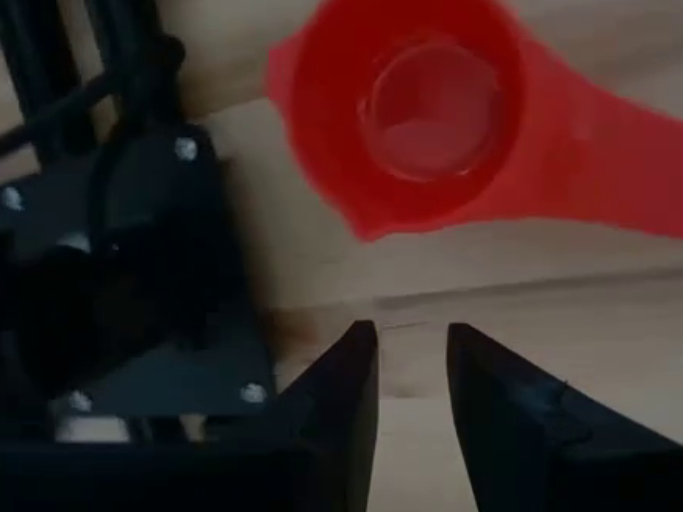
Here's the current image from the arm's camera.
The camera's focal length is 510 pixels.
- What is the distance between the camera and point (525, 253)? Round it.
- 19 cm
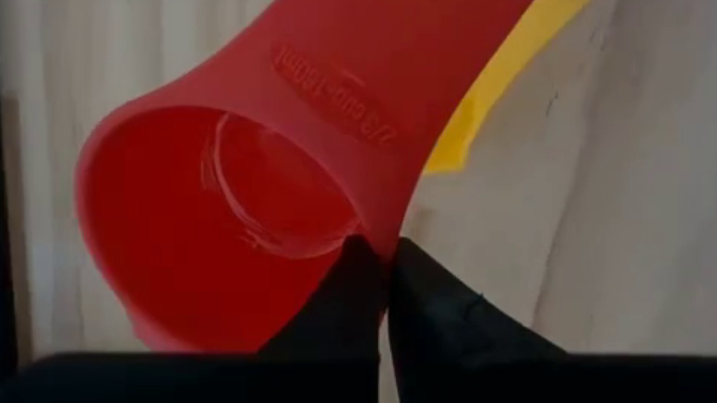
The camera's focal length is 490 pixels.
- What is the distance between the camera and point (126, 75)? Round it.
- 31 cm
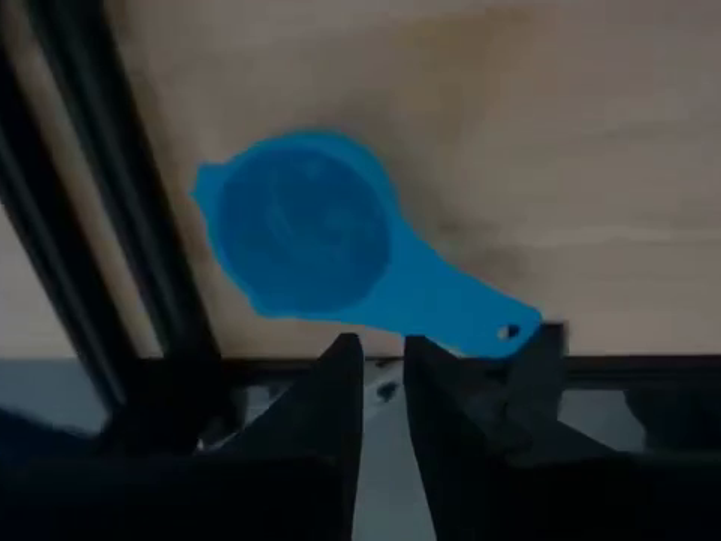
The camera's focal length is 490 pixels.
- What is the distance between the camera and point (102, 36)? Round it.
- 20 cm
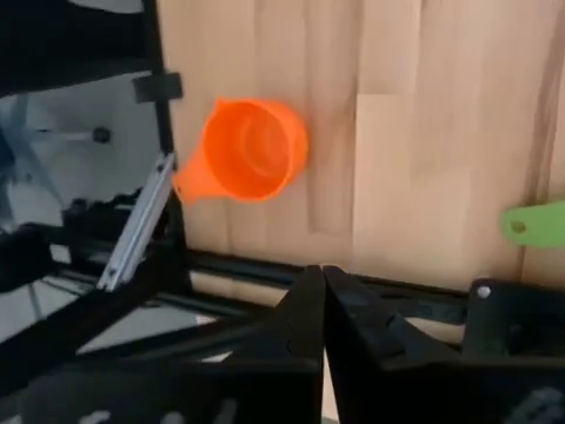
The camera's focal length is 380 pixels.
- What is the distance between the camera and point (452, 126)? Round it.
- 29 cm
